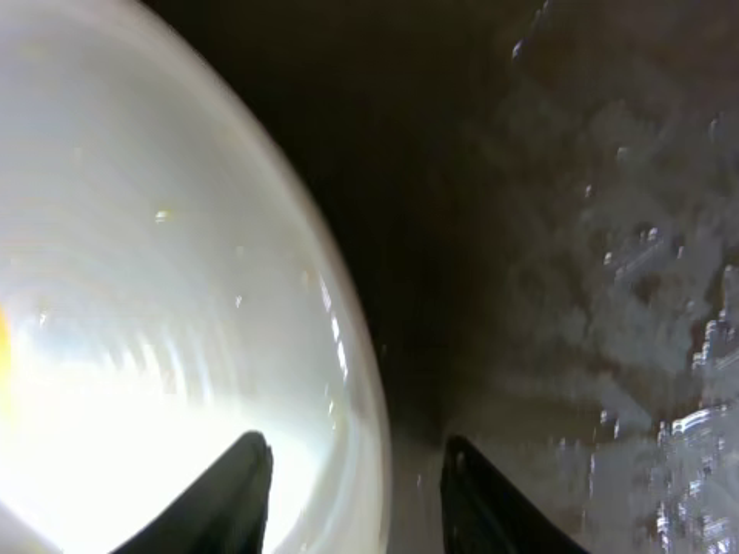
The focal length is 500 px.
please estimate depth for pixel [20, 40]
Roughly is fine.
Maybe 4 in.

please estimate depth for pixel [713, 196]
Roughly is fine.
Maybe 3 in.

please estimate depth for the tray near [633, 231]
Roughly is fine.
Maybe 3 in.

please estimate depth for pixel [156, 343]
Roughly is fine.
Maybe 4 in.

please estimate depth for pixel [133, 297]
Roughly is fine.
Maybe 4 in.

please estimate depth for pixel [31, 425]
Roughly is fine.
Maybe 5 in.

